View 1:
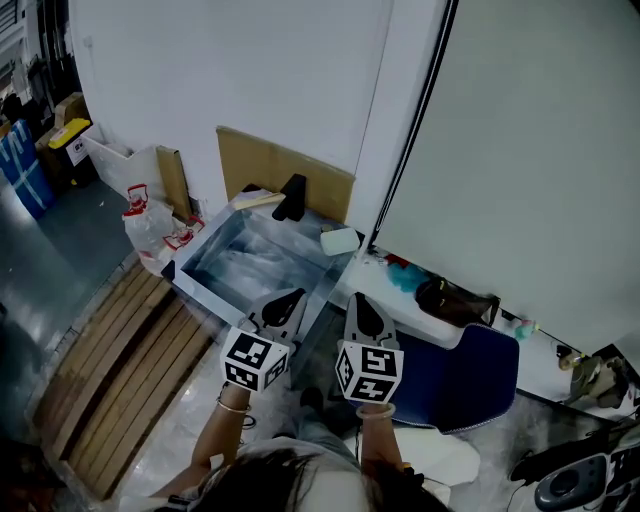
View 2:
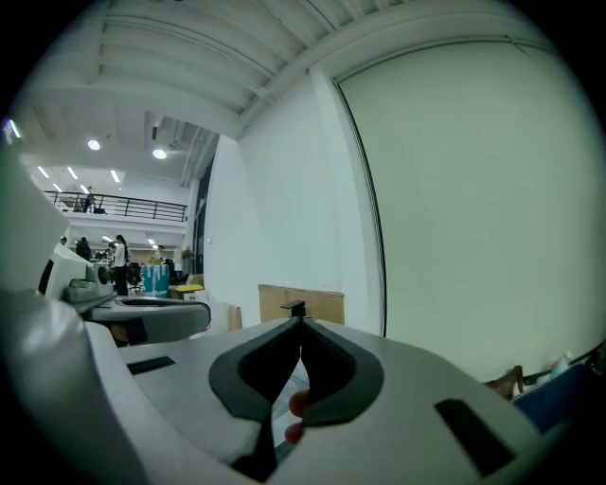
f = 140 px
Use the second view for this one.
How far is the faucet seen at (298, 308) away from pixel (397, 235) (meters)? 0.54
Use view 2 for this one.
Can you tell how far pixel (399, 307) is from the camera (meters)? 0.55
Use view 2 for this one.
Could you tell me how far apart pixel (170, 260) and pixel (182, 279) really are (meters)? 0.88
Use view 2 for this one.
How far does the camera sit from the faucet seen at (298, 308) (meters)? 0.53
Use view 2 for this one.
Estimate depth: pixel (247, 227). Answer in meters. 1.09
